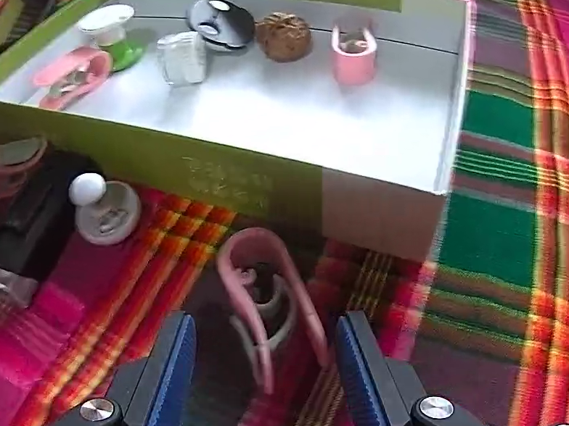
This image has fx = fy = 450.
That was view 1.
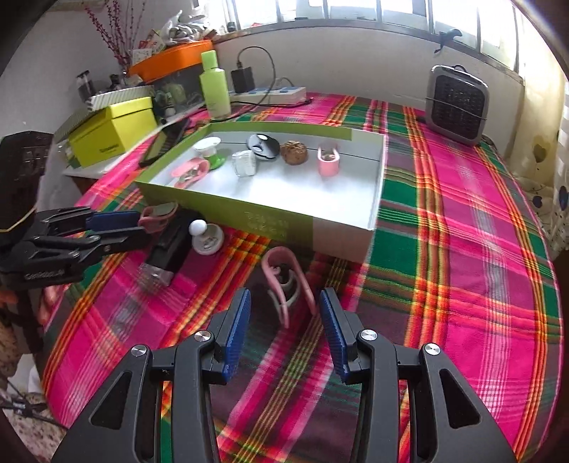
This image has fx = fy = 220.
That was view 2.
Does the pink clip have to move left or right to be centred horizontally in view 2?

Right.

